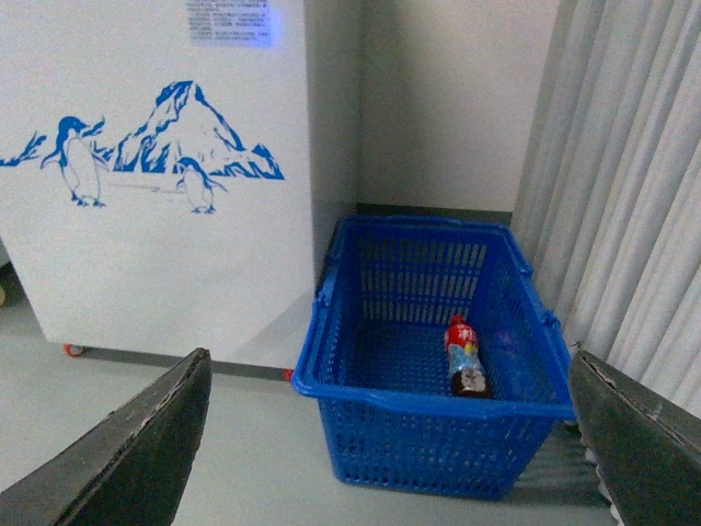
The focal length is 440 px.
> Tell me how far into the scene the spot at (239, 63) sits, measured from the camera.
51.6 cm.
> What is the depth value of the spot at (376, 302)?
93.4 cm.
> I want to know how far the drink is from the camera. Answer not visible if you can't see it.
78.2 cm.
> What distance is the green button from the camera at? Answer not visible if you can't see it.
not visible
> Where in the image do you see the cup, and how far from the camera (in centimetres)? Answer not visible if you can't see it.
not visible
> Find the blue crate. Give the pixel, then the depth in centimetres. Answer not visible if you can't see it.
(433, 439), 57.1 cm
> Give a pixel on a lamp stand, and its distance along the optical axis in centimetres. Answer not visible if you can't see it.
not visible
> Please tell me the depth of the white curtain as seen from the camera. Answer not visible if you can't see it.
57.7 cm.
